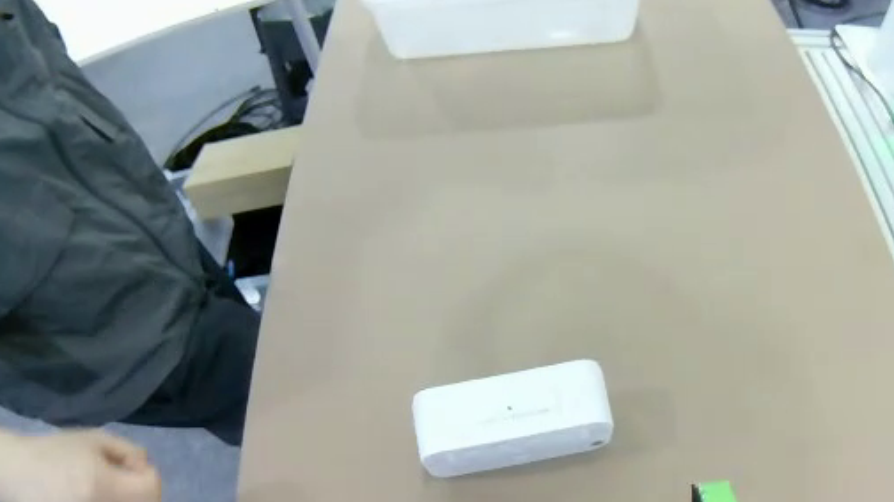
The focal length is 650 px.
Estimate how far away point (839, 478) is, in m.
0.450
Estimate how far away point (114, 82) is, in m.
2.330
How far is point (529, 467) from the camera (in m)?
0.481
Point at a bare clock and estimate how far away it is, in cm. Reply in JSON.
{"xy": [515, 415], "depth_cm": 42.6}
